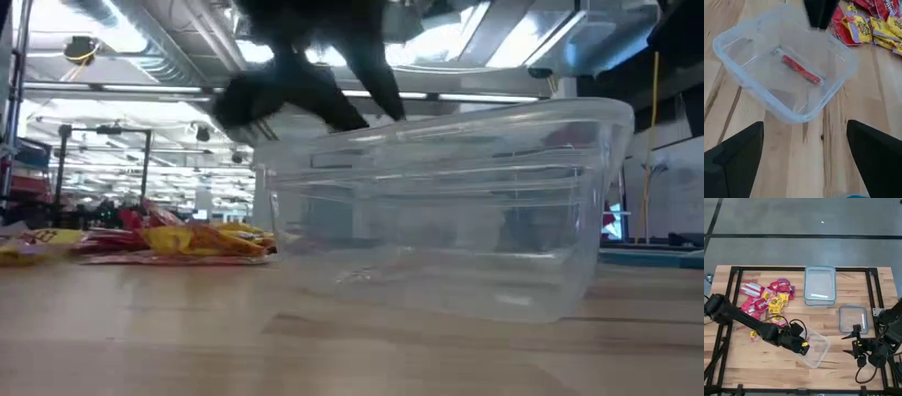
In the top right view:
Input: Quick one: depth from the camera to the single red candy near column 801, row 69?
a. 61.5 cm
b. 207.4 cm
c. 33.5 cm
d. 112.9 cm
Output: c
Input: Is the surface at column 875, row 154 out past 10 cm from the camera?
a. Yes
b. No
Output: b
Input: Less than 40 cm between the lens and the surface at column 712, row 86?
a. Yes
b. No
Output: a
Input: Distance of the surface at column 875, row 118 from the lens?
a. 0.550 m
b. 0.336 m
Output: b
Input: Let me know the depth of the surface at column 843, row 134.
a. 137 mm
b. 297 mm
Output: b
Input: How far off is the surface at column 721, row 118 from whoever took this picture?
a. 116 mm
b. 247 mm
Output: b
